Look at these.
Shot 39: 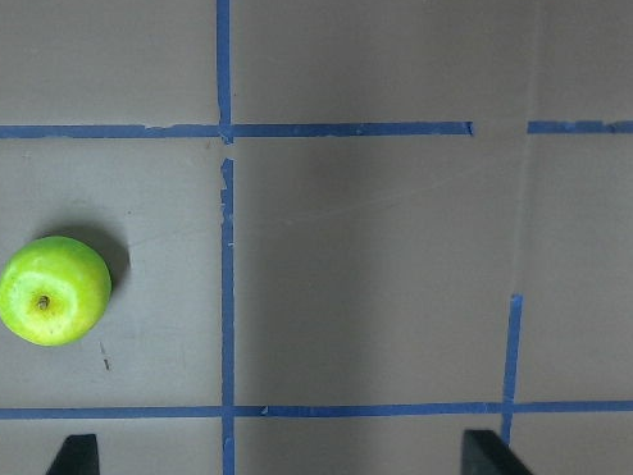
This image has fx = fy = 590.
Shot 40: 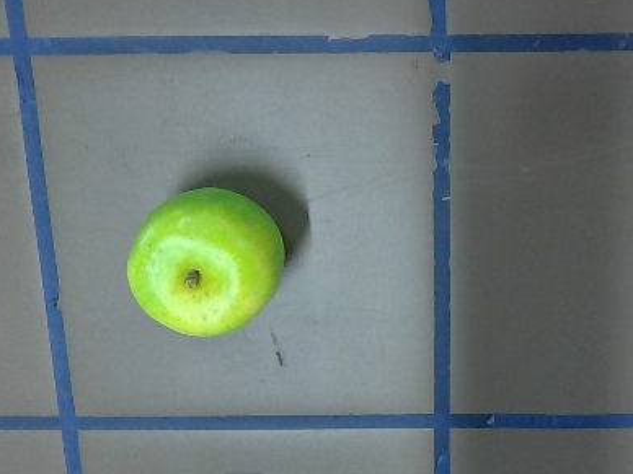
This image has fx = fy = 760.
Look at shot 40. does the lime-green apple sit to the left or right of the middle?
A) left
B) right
A
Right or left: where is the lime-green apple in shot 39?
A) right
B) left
B
